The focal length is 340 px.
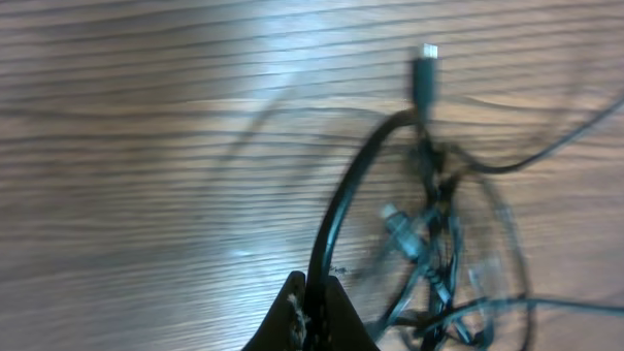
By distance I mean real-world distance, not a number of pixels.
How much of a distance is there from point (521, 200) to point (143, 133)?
0.236m

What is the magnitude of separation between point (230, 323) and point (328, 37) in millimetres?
169

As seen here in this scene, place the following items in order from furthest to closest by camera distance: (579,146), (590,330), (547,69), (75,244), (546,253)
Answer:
(590,330)
(546,253)
(579,146)
(547,69)
(75,244)

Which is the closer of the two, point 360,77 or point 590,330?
point 360,77

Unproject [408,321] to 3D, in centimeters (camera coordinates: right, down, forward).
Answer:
(6.8, 10.3, 23.4)

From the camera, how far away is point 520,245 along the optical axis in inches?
9.43

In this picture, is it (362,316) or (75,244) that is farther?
(362,316)

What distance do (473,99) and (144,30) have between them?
0.174 meters

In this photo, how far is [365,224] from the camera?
20.0cm

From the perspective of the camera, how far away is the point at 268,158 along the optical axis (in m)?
0.174

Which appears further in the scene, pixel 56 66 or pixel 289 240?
pixel 289 240

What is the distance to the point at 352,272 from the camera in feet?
0.686

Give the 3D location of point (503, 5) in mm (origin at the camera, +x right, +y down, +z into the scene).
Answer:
(105, -93, 179)

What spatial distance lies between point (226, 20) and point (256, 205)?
92 millimetres

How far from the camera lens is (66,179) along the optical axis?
15.4 cm

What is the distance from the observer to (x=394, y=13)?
16.6cm

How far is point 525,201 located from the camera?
0.228m

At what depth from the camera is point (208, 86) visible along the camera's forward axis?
0.156 metres

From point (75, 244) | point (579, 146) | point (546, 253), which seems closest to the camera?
point (75, 244)

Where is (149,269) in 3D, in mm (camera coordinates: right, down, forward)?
(-85, 49, 177)

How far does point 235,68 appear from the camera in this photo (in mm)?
157

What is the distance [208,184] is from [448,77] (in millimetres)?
142

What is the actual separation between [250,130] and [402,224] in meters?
0.109
